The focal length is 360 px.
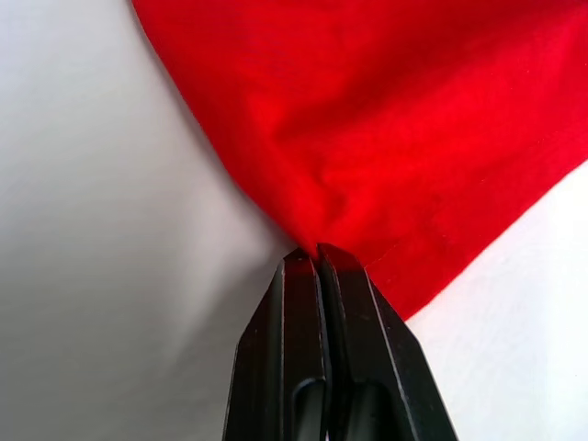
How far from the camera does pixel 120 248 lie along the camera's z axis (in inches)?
3.36

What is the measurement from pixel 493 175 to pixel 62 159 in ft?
0.432

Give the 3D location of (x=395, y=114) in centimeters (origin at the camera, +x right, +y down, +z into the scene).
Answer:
(3.1, -3.2, 11.0)

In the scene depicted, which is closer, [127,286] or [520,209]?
[127,286]

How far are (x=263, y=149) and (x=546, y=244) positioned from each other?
0.117 metres

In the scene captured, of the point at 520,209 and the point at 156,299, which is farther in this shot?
the point at 520,209

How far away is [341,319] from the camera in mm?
64

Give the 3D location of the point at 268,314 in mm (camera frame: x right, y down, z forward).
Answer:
(-5, 18, 66)

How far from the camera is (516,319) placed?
0.399ft

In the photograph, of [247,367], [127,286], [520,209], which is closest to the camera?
[247,367]

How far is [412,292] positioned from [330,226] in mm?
32

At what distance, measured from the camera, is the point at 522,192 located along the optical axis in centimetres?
12.7

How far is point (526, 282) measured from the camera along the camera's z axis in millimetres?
128

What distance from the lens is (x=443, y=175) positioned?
0.117 metres

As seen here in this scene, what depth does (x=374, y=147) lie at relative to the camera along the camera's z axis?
10.6cm

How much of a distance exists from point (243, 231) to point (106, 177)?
0.036 meters

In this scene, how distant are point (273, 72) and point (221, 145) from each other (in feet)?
0.088

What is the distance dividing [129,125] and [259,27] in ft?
0.150

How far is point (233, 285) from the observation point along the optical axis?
0.093 meters

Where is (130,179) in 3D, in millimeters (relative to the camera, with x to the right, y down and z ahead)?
(-41, -10, 90)

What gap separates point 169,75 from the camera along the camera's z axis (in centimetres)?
9.8

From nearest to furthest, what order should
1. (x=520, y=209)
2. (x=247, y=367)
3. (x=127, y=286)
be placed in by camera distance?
(x=247, y=367) < (x=127, y=286) < (x=520, y=209)
